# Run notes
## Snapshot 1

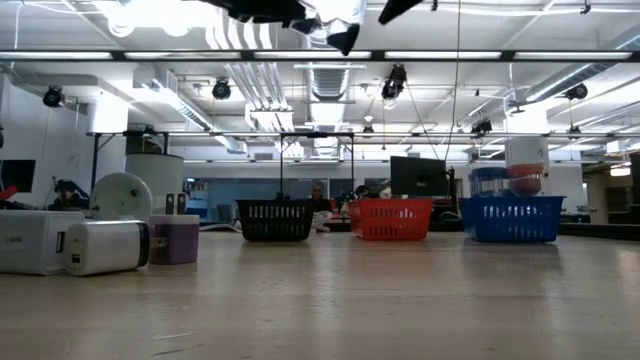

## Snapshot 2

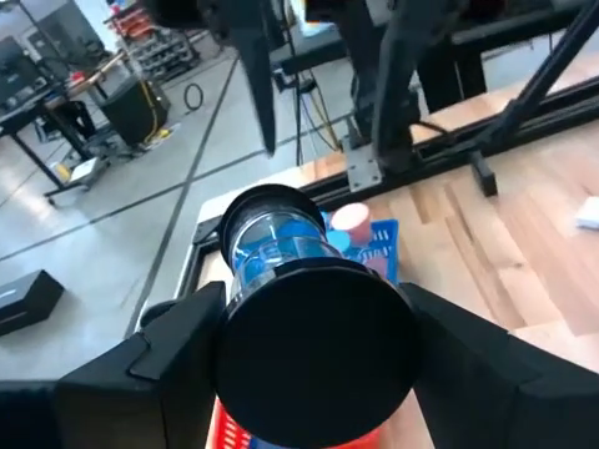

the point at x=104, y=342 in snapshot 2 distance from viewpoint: 195.7 cm
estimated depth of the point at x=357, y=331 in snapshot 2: 8.8 cm
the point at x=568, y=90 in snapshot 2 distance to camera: 64.6 cm
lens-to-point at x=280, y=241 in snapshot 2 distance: 11.6 cm
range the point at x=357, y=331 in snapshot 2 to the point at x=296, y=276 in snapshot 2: 1.9 cm
